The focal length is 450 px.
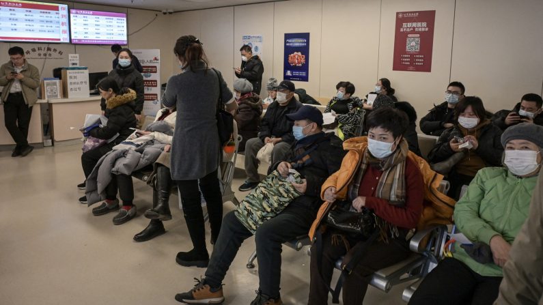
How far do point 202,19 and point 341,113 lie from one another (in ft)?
18.5

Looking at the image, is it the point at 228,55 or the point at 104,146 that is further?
the point at 228,55

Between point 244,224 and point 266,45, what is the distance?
6.58m

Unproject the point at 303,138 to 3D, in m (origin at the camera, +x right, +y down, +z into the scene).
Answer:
(0.20, -0.09, 2.81)

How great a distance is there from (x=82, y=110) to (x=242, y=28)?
11.7 feet

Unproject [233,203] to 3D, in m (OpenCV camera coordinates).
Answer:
(-0.35, 0.48, 4.18)

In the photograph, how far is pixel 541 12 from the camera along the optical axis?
5.39 metres

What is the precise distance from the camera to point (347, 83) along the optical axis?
5.82 m

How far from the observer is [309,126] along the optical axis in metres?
2.82

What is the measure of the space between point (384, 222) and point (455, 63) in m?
4.66

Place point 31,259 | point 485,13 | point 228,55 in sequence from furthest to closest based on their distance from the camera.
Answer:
1. point 228,55
2. point 485,13
3. point 31,259

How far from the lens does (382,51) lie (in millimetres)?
6914

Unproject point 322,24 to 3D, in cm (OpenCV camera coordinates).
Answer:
(89, -222, 771)

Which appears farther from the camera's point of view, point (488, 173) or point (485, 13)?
point (485, 13)

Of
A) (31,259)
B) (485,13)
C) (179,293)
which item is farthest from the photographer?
(485,13)

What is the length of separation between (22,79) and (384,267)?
6.53 m

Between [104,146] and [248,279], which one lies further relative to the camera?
[104,146]

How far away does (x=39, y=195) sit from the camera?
190 inches

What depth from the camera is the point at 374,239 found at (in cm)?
226

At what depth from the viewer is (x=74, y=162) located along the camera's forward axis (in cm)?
634

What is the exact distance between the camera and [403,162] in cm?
234

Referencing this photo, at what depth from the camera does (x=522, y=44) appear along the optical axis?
18.4 feet

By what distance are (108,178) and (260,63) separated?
4448 mm
